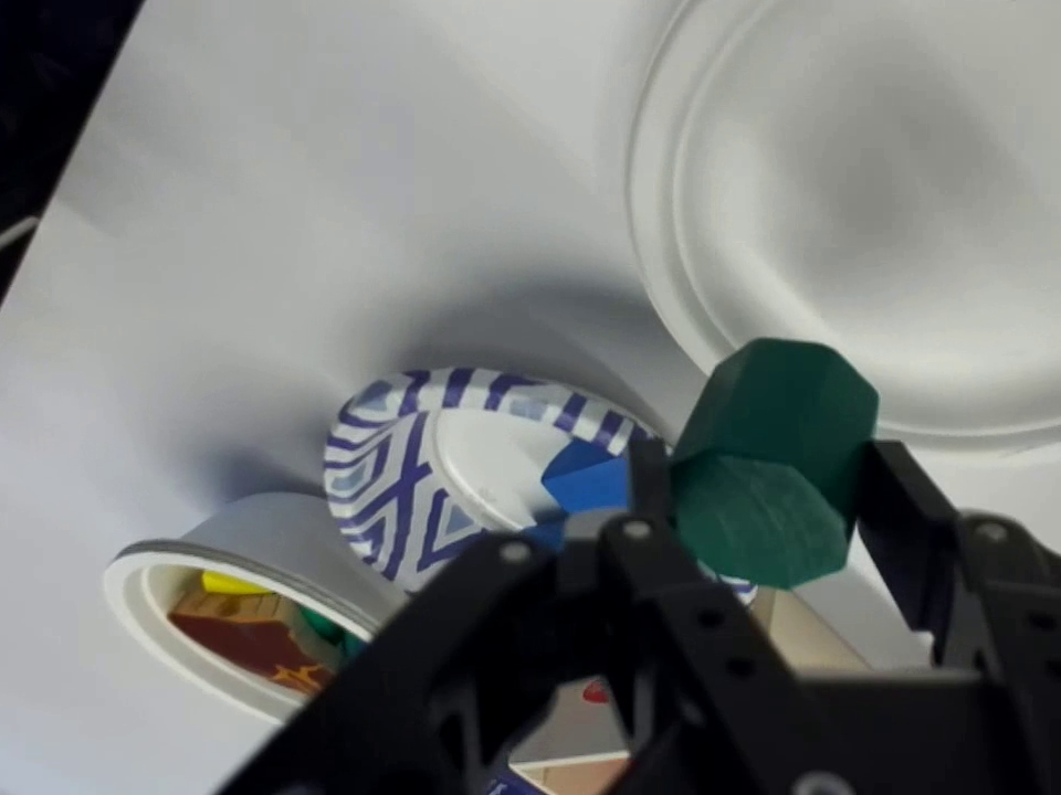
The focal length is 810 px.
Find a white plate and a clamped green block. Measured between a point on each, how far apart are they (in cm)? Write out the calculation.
White plate: at (915, 161), depth ≈ 18.4 cm
Clamped green block: at (778, 432), depth ≈ 15.8 cm
Gap in the image plane ≈ 7.1 cm
Depth gap = 18.4 - 15.8 = 2.6 cm
Straight-line distance = √(gap in the image plane² + depth gap²) = √(7.1² + 2.6²) = 7.6 cm
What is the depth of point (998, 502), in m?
0.251
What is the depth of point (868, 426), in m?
0.172
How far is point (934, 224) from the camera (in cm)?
19.2
